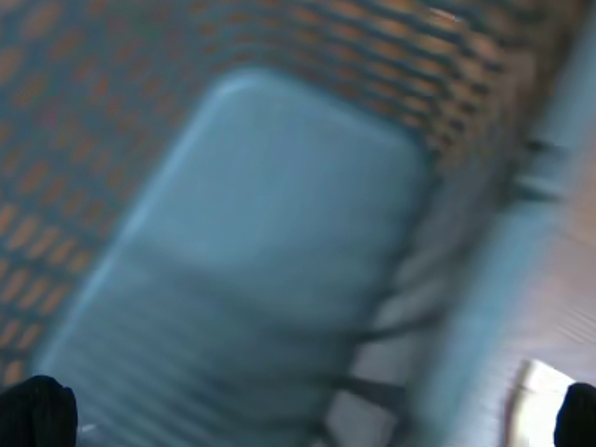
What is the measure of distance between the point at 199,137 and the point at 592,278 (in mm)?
369

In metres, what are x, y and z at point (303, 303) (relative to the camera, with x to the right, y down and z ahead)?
(0.004, 0.065, 0.409)

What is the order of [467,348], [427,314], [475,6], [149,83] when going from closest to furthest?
[467,348] → [427,314] → [475,6] → [149,83]

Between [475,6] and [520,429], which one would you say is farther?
[520,429]

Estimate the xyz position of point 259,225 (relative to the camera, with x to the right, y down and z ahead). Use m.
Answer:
(-0.032, 0.002, 0.431)

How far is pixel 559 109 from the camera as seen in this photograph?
0.574 feet

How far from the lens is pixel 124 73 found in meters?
0.361

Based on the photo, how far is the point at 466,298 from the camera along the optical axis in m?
0.160

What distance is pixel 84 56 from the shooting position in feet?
1.057

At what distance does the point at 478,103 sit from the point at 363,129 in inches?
5.04

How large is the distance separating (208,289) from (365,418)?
207mm

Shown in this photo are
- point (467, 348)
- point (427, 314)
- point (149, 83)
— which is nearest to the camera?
point (467, 348)

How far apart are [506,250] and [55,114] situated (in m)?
0.285

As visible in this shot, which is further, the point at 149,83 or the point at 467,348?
the point at 149,83

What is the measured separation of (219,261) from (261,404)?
4.71 inches

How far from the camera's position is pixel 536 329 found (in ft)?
1.386

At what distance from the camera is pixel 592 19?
0.194m

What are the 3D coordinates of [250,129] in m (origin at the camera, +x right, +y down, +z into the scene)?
(-0.043, -0.085, 0.458)

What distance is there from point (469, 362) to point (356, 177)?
11.62 inches

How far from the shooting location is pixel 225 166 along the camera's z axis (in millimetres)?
449

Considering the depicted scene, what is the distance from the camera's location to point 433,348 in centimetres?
16.2

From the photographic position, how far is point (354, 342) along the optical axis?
395 millimetres
